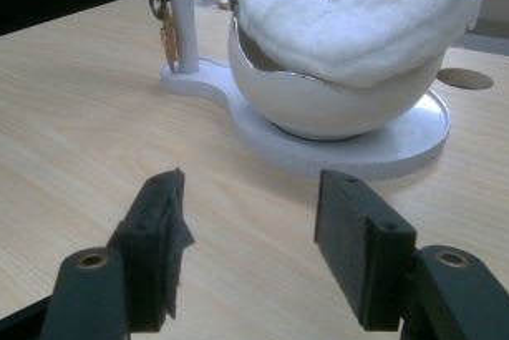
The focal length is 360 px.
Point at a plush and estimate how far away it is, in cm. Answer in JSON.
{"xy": [349, 29], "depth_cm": 17.8}
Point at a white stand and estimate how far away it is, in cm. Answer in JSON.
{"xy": [385, 153], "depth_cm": 23.5}
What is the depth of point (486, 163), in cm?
24.6
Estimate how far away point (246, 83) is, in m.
0.231
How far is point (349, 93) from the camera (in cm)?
19.2
